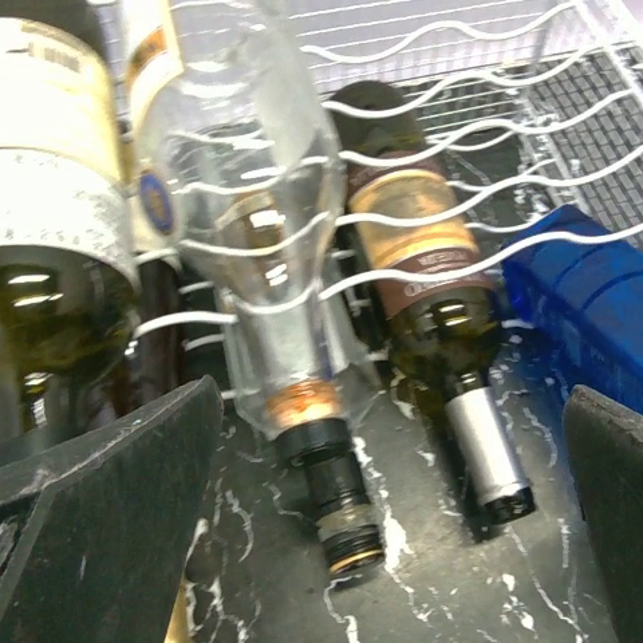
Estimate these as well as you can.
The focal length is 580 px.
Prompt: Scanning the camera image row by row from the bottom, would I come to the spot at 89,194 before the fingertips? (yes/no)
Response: no

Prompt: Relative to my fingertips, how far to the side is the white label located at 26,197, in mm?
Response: 133 mm left

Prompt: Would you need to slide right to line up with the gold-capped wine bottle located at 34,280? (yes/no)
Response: no

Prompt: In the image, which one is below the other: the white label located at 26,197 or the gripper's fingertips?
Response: the gripper's fingertips

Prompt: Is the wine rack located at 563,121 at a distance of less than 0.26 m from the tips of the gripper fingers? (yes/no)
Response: no

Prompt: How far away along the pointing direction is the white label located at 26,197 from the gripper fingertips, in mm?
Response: around 88 mm

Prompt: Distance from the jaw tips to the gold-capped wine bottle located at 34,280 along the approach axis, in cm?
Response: around 6.3 cm

